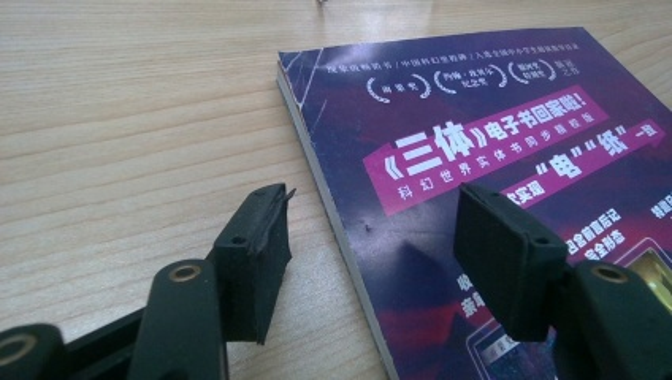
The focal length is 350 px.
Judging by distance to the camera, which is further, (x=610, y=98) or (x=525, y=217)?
(x=610, y=98)

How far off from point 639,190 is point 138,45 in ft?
0.746

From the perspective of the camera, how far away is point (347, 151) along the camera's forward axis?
128 mm

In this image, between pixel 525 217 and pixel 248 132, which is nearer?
pixel 525 217

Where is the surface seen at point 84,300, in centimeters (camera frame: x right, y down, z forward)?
(-7.6, 3.3, 10.3)

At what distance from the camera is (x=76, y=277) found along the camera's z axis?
0.105 meters

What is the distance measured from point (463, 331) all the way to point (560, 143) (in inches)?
3.90

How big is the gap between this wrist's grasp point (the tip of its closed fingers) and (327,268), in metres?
0.023

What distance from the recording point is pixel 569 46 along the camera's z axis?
0.190 m

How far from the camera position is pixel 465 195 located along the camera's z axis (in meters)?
0.091

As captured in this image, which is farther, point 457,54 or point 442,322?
point 457,54

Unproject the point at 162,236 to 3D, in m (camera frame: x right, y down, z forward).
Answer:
(-0.058, 0.016, 0.115)

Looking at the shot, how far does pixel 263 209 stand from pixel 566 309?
66 mm

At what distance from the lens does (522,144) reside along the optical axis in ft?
0.479

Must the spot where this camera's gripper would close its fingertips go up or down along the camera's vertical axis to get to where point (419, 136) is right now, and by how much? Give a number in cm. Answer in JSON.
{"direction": "up", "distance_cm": 2.9}

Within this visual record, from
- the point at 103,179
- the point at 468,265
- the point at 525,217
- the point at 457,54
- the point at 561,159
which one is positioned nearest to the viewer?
the point at 525,217

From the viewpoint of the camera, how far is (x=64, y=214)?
0.375 feet

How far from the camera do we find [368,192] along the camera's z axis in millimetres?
121

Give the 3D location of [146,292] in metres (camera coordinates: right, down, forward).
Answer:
(-0.059, 0.032, 0.106)

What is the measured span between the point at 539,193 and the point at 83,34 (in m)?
0.209

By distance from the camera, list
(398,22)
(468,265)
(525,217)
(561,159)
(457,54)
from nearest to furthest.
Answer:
(525,217) → (468,265) → (561,159) → (457,54) → (398,22)

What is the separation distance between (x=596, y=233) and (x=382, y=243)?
8.4cm

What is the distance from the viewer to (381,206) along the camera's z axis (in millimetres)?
119

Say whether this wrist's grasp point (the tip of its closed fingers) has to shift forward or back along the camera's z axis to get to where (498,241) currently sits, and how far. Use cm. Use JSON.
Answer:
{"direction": "back", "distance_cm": 3.7}

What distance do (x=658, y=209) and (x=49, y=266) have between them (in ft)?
0.728

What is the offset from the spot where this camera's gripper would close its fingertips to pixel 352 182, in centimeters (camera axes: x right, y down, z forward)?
(-0.4, -1.0, 0.8)

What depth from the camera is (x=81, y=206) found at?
0.116 meters
